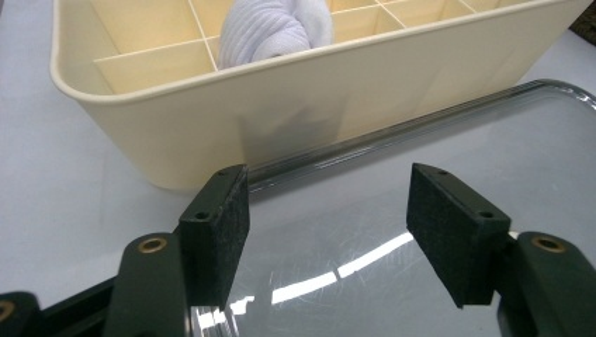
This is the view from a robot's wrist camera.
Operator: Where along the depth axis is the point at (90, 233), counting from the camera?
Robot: Somewhere near 155mm.
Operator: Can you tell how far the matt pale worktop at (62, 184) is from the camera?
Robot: The depth is 170mm.
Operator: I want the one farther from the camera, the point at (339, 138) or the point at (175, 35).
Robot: Probably the point at (175, 35).
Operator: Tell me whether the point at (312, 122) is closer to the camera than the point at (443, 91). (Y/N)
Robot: Y
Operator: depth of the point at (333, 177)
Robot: That's 179mm.
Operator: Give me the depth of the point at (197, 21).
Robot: 177mm.
